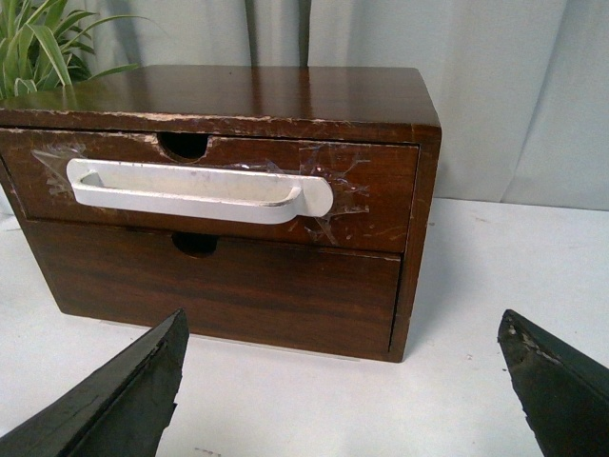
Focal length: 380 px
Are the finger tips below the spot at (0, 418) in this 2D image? No.
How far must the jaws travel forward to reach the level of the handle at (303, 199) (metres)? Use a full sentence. Ignoring sideways offset, the handle at (303, 199) is ahead of the fingertips along the tool axis by 0.161 metres.
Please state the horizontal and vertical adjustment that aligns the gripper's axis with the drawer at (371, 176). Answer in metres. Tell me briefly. Move 0.035 metres to the right and 0.023 metres down.
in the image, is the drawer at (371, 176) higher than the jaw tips Yes.
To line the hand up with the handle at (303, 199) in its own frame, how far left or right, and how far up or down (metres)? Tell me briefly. Move 0.010 metres to the left and 0.041 metres down.
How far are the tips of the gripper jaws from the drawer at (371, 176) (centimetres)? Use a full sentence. The gap from the gripper tips to the drawer at (371, 176) is around 16.3 centimetres.
